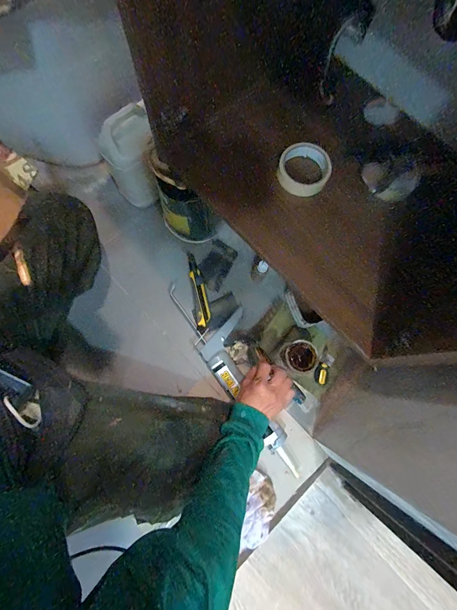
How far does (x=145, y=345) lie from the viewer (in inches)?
28.53

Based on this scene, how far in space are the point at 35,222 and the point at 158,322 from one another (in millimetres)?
332

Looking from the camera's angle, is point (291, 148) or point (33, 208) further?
point (291, 148)

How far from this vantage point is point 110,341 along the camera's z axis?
0.718 m

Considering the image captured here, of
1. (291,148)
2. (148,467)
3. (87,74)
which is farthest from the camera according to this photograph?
(87,74)

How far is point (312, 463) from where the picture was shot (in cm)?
67.7

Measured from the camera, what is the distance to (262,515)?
25.12 inches

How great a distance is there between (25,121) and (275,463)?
3.016 feet

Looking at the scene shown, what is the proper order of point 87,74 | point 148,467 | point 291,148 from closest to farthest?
point 148,467, point 291,148, point 87,74

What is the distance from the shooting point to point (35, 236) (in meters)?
0.505

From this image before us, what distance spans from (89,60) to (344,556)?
113.1cm

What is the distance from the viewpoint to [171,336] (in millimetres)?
729

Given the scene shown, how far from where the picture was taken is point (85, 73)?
60.7 cm

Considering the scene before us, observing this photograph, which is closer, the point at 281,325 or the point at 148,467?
the point at 148,467

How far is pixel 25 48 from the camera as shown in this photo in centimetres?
49.2

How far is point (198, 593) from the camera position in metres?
0.331

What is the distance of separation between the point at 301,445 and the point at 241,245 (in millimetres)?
497

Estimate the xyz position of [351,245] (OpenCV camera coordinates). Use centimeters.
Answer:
(26.5, -12.8, 64.9)

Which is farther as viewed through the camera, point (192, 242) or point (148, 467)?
point (192, 242)

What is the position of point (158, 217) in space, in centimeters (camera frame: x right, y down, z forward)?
(-18.5, -22.8, 79.1)

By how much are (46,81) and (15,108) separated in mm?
86

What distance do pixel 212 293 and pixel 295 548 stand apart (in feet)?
1.947

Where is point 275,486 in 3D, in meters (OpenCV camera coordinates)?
(0.106, 0.408, 0.679)
